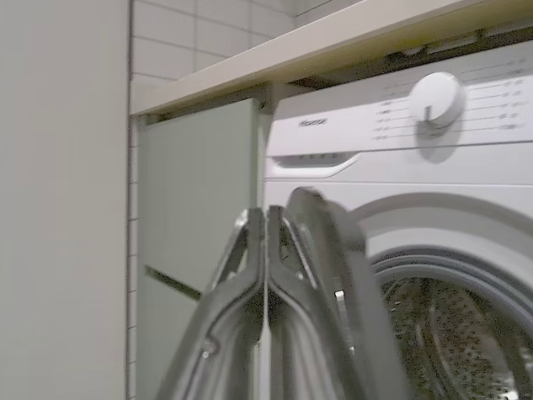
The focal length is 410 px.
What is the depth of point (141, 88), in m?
1.148
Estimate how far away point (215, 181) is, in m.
0.843
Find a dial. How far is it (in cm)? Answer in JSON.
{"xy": [437, 95], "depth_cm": 43.6}
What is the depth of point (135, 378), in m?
1.154
